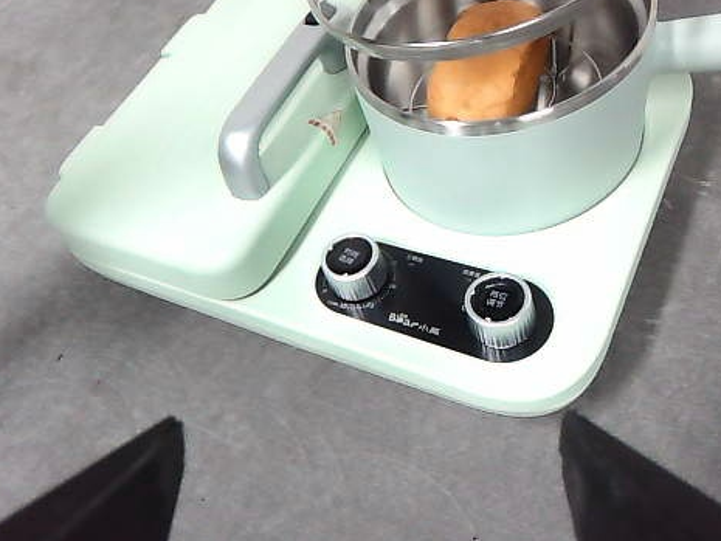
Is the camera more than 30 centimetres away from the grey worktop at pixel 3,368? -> yes
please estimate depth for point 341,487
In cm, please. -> approximately 38.7 centimetres
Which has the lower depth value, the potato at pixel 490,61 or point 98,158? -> the potato at pixel 490,61
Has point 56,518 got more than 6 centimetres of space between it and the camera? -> yes
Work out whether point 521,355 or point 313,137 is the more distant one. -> point 313,137
